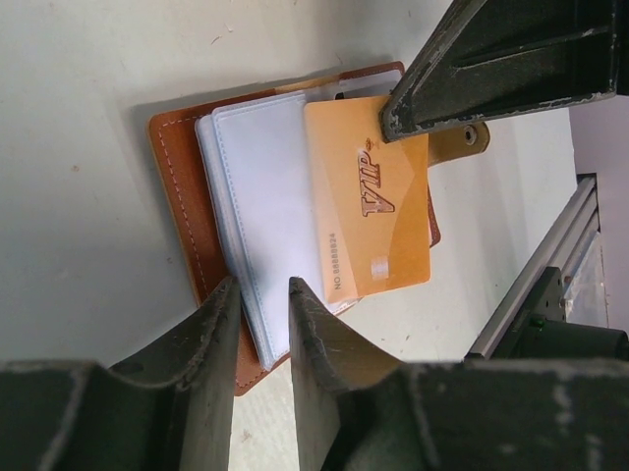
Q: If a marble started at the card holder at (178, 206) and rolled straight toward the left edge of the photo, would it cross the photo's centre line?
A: No.
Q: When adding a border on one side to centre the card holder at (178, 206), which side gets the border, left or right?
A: Left.
